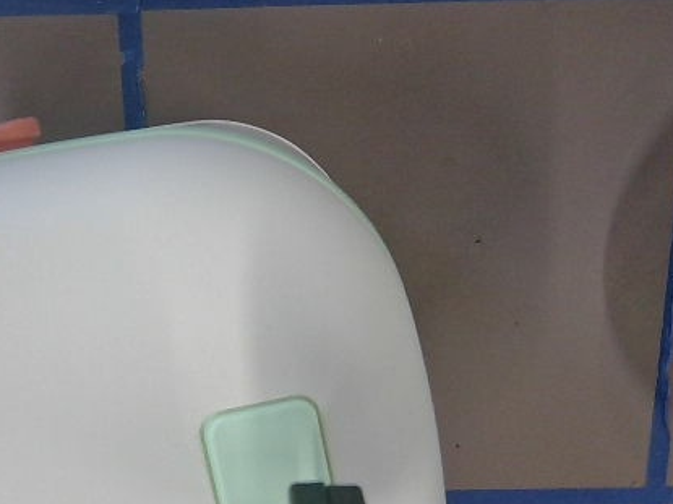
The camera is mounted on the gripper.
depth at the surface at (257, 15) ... 312 mm
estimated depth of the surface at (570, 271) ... 345 mm
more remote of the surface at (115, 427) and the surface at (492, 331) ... The surface at (492, 331)
